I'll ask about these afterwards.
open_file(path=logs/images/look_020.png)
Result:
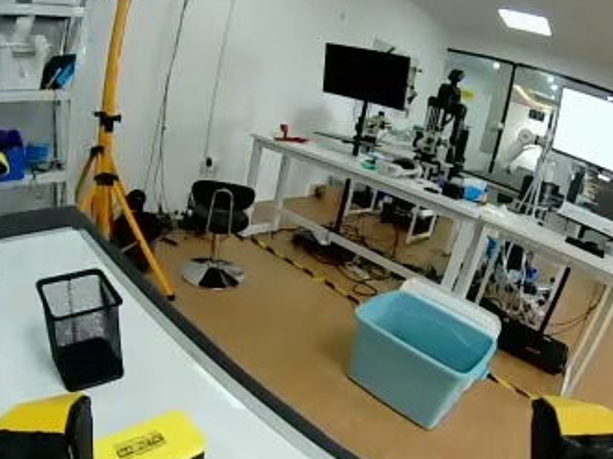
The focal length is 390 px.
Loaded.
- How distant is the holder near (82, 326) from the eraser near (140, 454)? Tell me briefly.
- Approximately 0.13 m.
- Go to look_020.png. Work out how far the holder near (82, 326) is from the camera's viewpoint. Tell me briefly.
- Around 0.32 m.
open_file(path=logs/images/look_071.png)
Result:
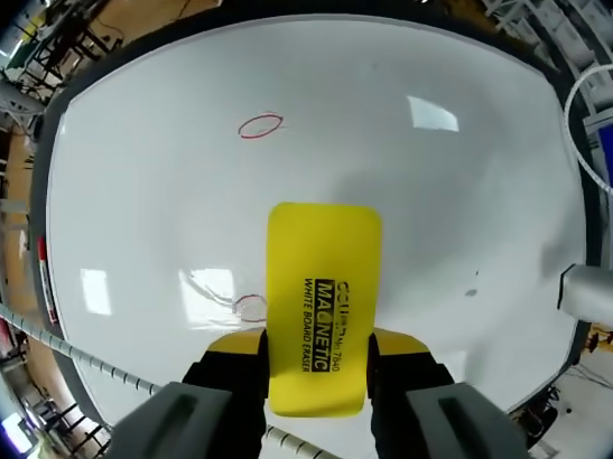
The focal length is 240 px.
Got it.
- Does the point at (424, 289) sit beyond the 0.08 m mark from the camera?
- yes
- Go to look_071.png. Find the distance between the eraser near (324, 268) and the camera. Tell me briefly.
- 0.09 m or so.
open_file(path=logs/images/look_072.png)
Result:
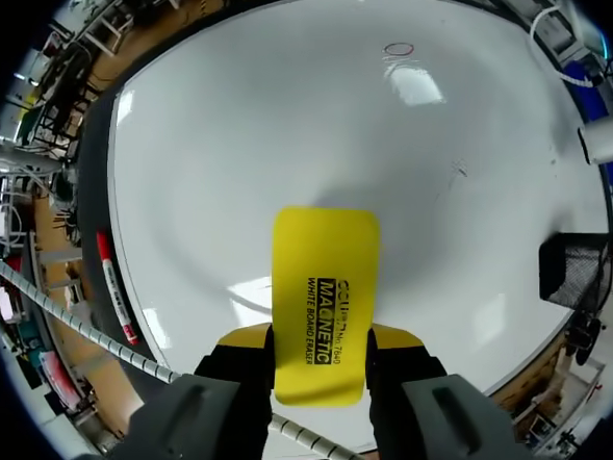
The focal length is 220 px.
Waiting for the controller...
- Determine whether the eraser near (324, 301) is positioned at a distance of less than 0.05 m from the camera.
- no
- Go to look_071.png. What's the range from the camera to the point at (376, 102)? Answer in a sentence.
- The depth is 0.19 m.
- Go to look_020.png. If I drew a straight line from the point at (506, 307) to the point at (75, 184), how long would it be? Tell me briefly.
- Around 2.94 m.
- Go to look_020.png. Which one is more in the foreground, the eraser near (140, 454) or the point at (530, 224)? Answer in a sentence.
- Pretty sure it's the eraser near (140, 454).
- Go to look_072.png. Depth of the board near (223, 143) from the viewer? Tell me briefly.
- 0.17 m or so.
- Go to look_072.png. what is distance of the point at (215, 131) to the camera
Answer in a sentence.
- It's about 0.17 m away.
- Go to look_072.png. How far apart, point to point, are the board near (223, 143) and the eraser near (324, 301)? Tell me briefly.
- Best guess: 0.16 m.
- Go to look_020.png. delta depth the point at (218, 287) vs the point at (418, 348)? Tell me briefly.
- Something like 0.48 m.
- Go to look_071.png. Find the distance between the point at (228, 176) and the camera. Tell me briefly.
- Looks like 0.19 m.
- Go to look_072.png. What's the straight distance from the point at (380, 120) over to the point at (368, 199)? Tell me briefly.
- About 0.07 m apart.
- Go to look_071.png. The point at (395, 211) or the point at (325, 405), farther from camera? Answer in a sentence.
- It's the point at (395, 211).
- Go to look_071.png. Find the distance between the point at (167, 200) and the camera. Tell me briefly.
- 0.19 m.
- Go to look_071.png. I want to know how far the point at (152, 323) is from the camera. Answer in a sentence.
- The depth is 0.19 m.
